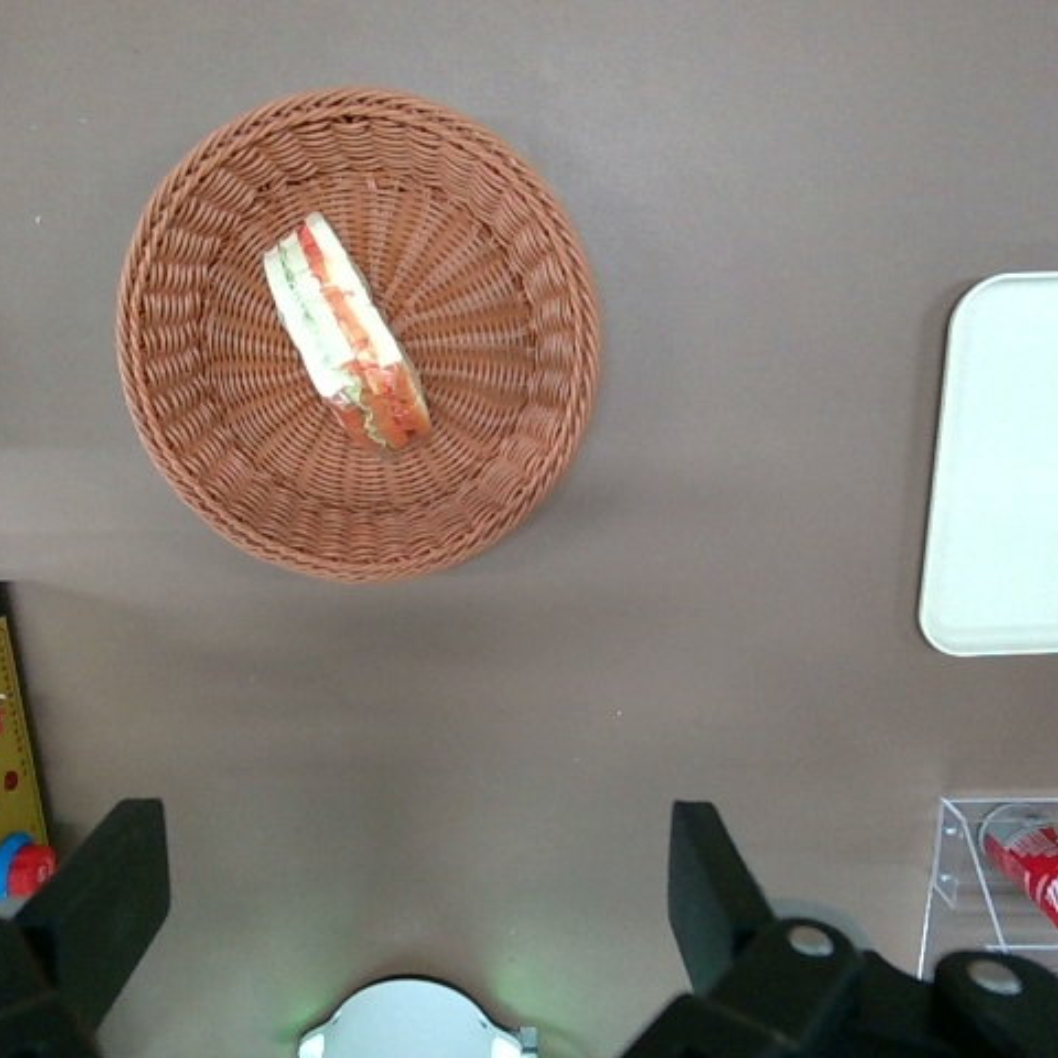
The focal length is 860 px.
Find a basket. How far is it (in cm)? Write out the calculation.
Location: (461, 241)
Endpoints: (358, 91), (358, 580)
Size in the image = 580 - 91 = 489 px
Actual size ≈ 29.0 cm
Distance = focal length * actual size / size in the image = 860 * 29.0 / 489 = 51.0 cm
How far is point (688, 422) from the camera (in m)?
0.583
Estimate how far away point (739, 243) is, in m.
0.551
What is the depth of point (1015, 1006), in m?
0.091
